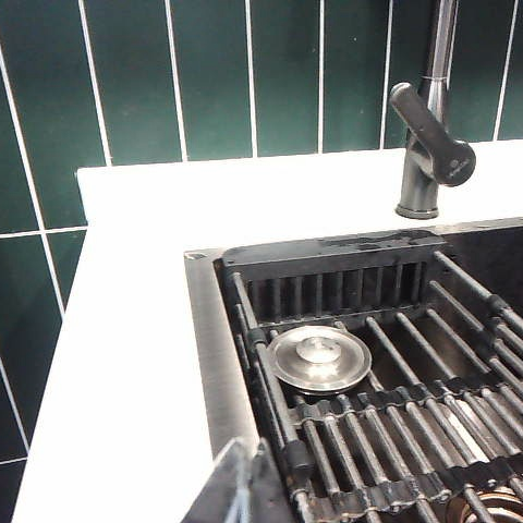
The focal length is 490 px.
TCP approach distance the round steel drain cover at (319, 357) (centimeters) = 24.5
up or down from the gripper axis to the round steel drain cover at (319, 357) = down
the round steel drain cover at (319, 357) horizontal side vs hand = right
